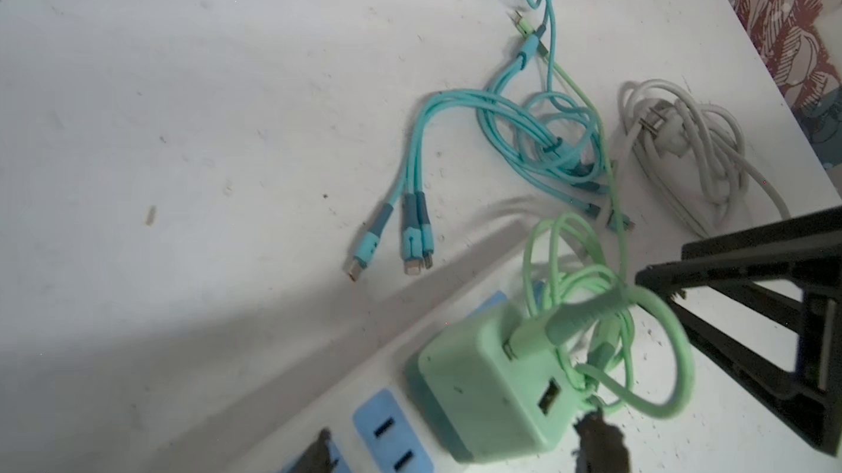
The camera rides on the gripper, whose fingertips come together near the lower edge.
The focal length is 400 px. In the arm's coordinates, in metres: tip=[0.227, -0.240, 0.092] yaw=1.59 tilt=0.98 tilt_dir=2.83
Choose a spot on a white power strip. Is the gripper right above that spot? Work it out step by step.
White power strip: at (393, 446)
Going straight down, the gripper lands at: (377, 451)
Error right in the picture ~ 0.005 m
Error up in the picture ~ 0.002 m
Picture right, in the arm's axes = (cos(yaw), sin(yaw)) = (cos(1.59), sin(1.59)) = (-0.019, 1.000)
Picture up, in the arm's axes = (-sin(yaw), cos(yaw)) = (-1.000, -0.019)
Move = error right * picture right + error up * picture up = 0.005 * (-0.019, 1.000) + 0.002 * (-1.000, -0.019) = (-0.002, 0.005) m
Goal = tip + move = (0.227, -0.240) + (-0.002, 0.005) = (0.225, -0.235) m
Distance to move = sqrt((-0.002)**2 + 0.005**2) = 0.005 m
Lined up (within 0.02 m)? 0.005 < 0.02, so yes
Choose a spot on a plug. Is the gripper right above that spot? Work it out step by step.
Plug: at (490, 393)
Going straight down, the gripper lands at: (377, 451)
Error right in the picture ~ 0.024 m
Error up in the picture ~ 0.016 m
Picture right, in the arm's axes = (cos(yaw), sin(yaw)) = (cos(1.59), sin(1.59)) = (-0.019, 1.000)
Picture up, in the arm's axes = (-sin(yaw), cos(yaw)) = (-1.000, -0.019)
Move = error right * picture right + error up * picture up = 0.024 * (-0.019, 1.000) + 0.016 * (-1.000, -0.019) = (-0.016, 0.024) m
Goal = tip + move = (0.227, -0.240) + (-0.016, 0.024) = (0.211, -0.216) m
Distance to move = sqrt((-0.016)**2 + 0.024**2) = 0.029 m
Lined up (within 0.02 m)? 0.029 >= 0.02, so no
